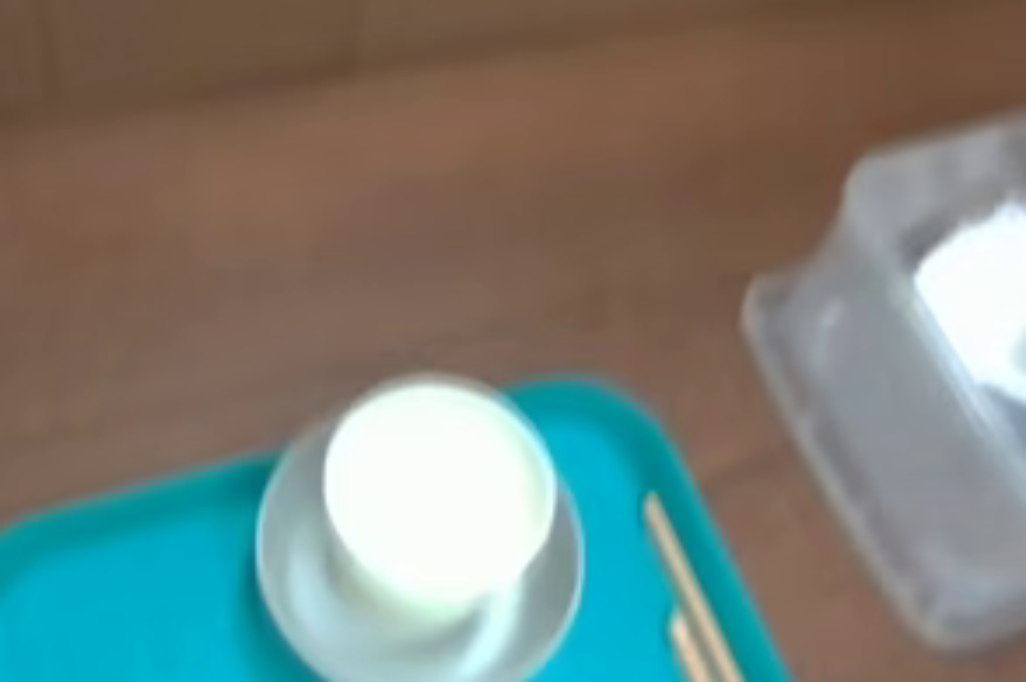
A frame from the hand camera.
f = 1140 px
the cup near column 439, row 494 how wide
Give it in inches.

3.1 inches

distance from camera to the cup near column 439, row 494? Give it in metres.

0.380 metres

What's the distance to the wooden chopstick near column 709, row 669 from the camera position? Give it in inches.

18.0 inches

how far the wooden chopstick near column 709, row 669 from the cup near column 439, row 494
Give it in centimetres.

15.4 centimetres

